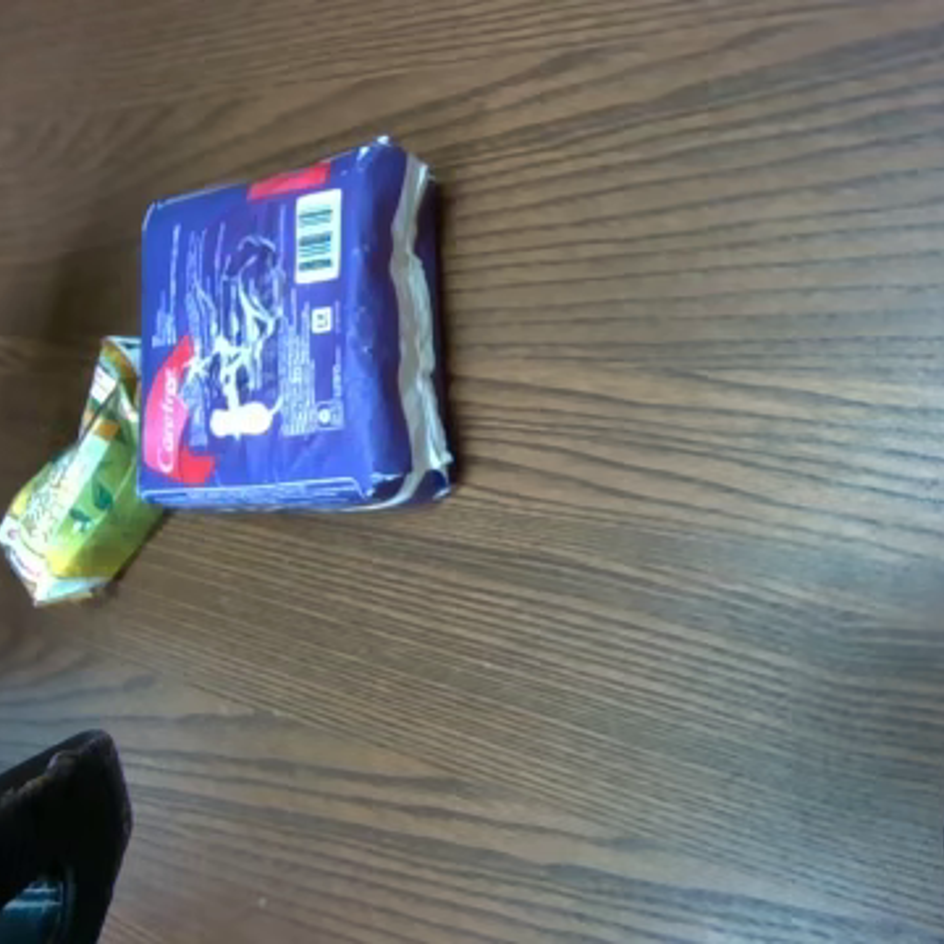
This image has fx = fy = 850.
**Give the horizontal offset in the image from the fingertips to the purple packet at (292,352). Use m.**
0.09 m left

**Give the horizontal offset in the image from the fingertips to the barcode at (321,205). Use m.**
0.08 m left

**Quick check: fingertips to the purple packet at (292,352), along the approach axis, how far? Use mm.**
About 221 mm

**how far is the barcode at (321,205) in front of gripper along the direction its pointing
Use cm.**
About 24 cm

